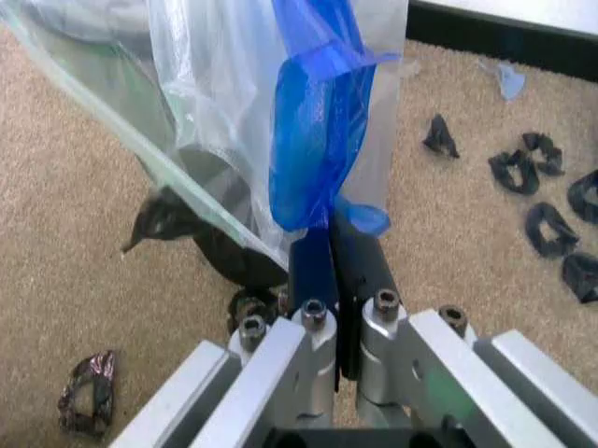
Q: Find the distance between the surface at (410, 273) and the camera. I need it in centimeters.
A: 36.2 centimeters
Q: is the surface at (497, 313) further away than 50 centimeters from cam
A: nope
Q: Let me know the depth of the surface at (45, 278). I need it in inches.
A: 14.8 inches
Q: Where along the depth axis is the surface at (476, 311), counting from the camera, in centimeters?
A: 34.1 centimeters
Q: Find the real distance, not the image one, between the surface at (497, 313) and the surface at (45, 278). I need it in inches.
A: 21.5 inches
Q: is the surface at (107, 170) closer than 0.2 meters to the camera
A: nope
